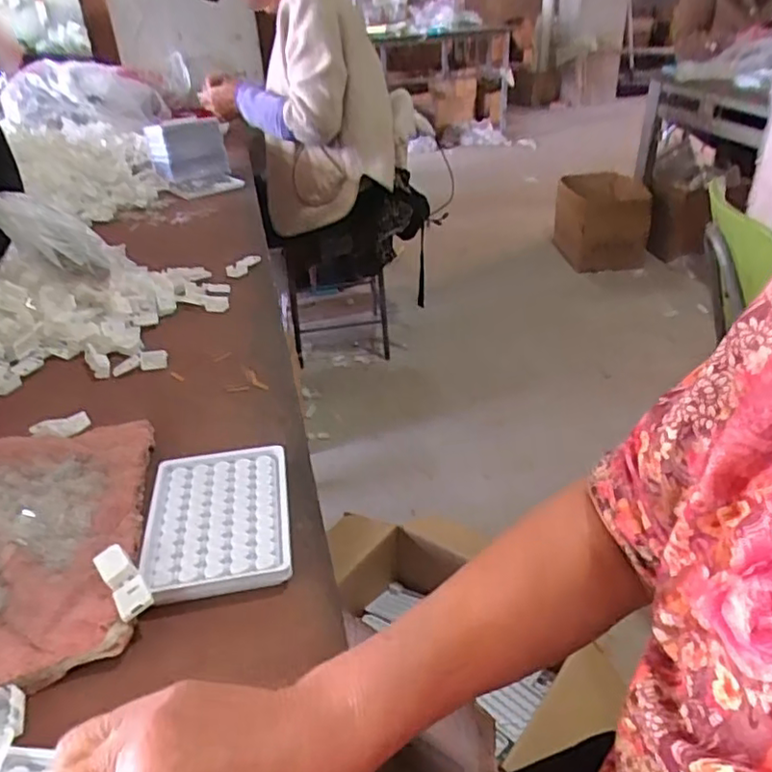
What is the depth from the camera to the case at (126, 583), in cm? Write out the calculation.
Edges: (105, 548), (140, 614)
Actual span parallel to the image plane ~ 4.5 cm
Span in the image = sqrt((140 - 105)**2 + (614 - 548)**2) = 75 px
Focal length ~ 630 px
Distance = focal length * actual span / span in the image = 630 * 4.5 / 75 = 37.8 cm
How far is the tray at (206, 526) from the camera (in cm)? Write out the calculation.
Edges: (215, 453), (215, 597)
Actual span parallel to the image plane ~ 10.0 cm
Span in the image = 597 - 453 = 144 px
Distance = focal length * actual span / span in the image = 630 * 10.0 / 144 = 43.8 cm
